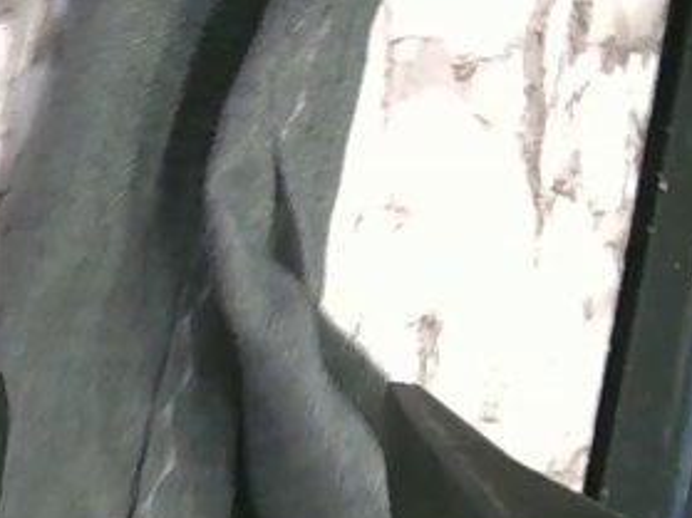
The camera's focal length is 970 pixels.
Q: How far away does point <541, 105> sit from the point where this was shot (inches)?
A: 15 in.
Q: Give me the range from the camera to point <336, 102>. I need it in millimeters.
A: 275 mm.
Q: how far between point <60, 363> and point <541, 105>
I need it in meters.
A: 0.23 m.
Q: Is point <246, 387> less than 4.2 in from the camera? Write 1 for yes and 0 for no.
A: 0
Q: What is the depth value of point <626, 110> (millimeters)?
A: 422 mm.
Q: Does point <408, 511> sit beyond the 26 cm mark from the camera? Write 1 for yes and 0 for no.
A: 0
